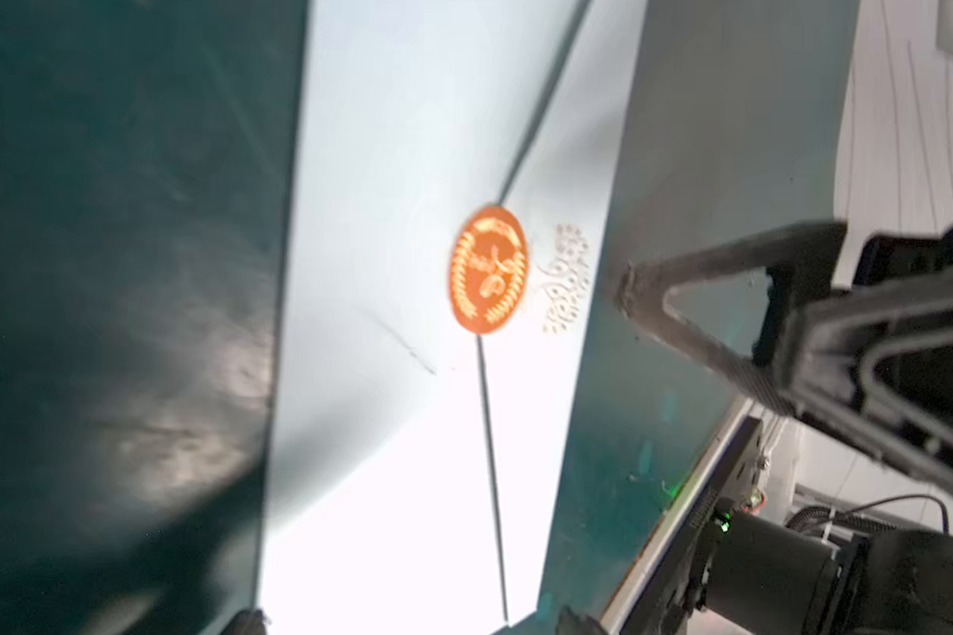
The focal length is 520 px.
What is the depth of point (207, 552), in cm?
9.7
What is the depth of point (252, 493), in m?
0.101
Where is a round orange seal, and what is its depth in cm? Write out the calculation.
Pixel: (488, 263)
Endpoints: (488, 207), (488, 332)
Span in the image = 332 - 207 = 125 px
Physical span ≈ 3.1 cm
Depth = focal length · physical span / span in the image = 520 · 3.1 / 125 = 12.9 cm
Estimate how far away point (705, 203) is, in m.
0.232
